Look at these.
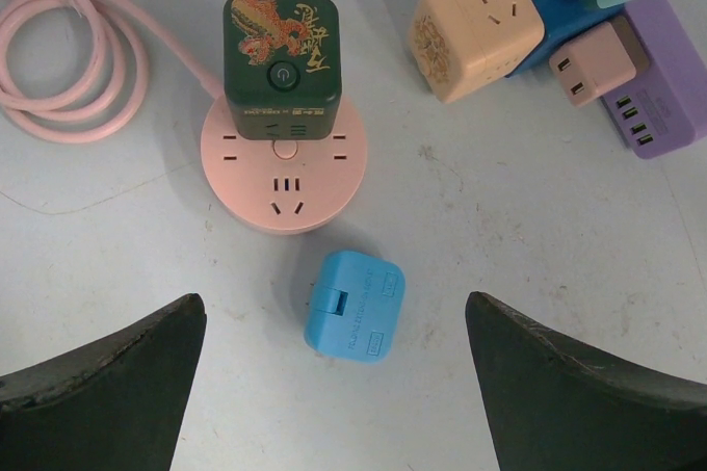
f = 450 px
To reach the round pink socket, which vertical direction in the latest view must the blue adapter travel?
up
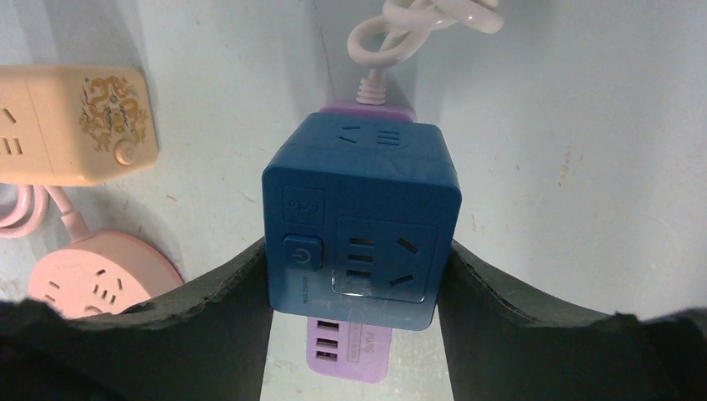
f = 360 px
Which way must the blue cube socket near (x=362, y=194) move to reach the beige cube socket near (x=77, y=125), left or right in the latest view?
left
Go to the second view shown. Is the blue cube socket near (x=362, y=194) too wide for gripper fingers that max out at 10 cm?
nope
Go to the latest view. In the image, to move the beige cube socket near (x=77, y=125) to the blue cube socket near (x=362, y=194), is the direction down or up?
down
